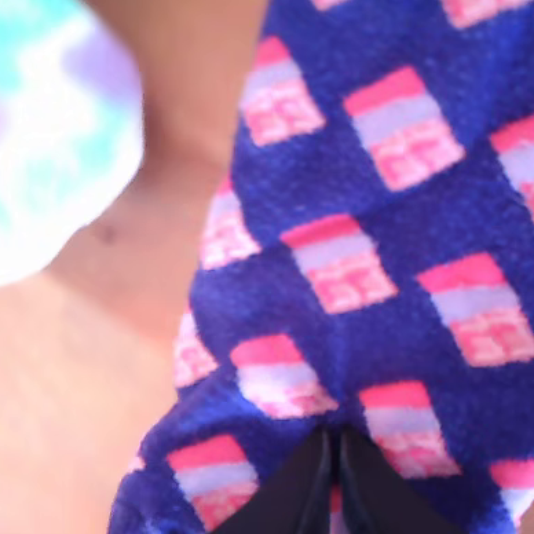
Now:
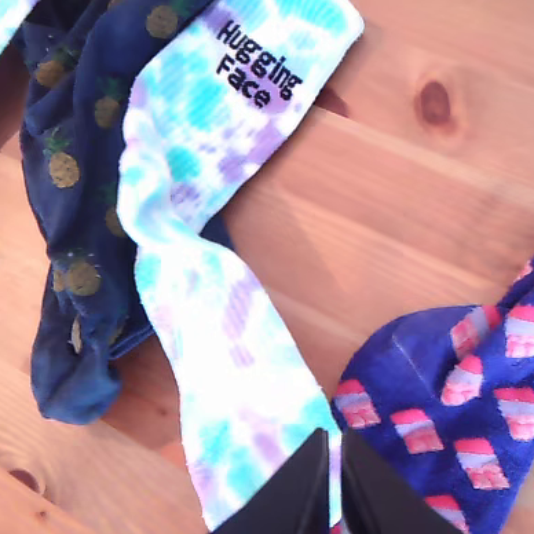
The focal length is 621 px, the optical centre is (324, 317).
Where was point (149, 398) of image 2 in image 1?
hidden
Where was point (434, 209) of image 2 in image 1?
out of view
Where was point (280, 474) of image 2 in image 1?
on the gripper
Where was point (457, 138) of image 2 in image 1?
out of view
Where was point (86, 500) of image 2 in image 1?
out of view
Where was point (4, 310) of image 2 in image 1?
out of view
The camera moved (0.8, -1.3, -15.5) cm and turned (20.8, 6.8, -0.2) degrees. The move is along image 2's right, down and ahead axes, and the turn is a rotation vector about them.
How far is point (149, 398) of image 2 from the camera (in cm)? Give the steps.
Match in image 1: hidden, so can't triangulate
Depth ≈ 29.5 cm
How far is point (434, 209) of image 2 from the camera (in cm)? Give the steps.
Match in image 1: out of view, so can't triangulate
Depth ≈ 28.8 cm
